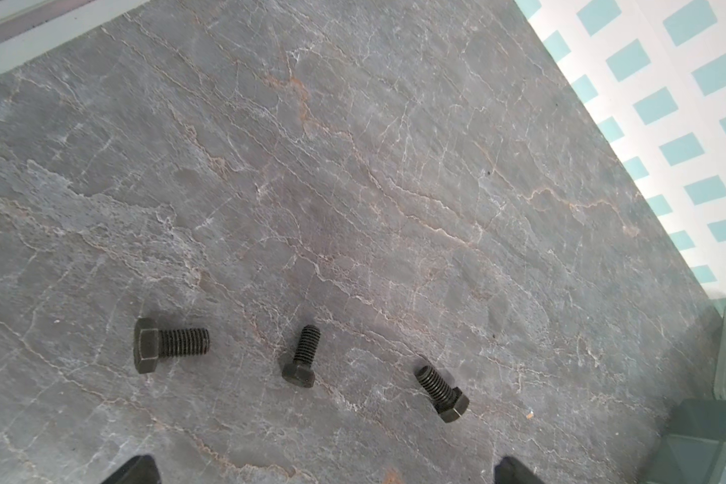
If the hex-head screw at column 300, row 375 tows the short black screw at column 451, row 402 behind it, which way is the pair heading in the image, left or right?
Answer: Left.
Tap the short black screw at column 451, row 402 on its right side, camera view. Does the short black screw at column 451, row 402 end up closer or farther, relative to the hex-head screw at column 300, row 375?
Answer: Closer.
